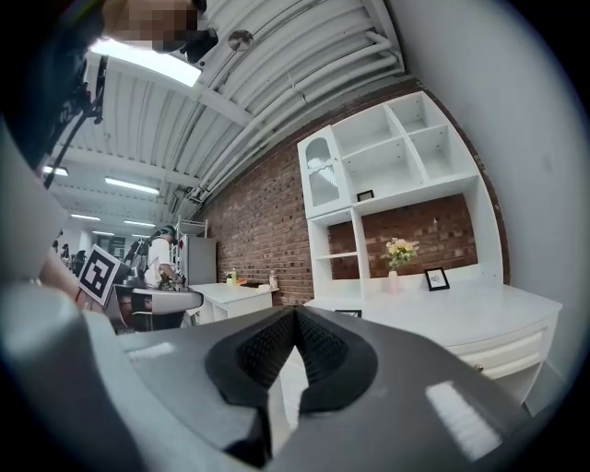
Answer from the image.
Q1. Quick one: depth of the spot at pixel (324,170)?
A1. 827 millimeters

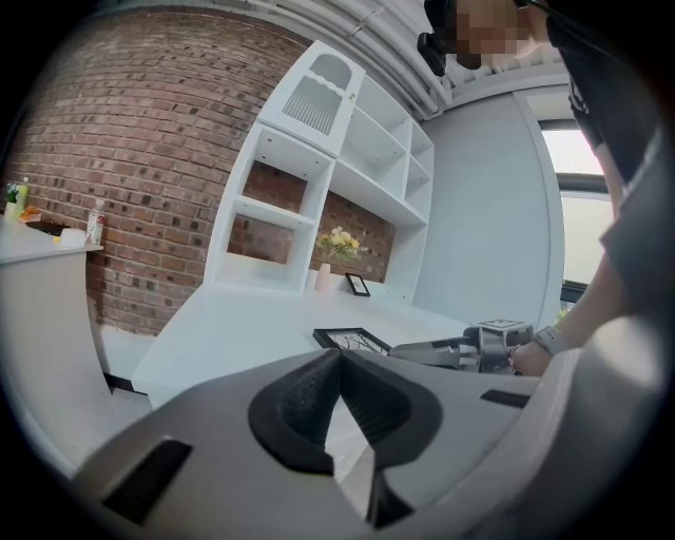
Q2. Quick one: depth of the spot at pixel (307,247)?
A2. 517 millimeters

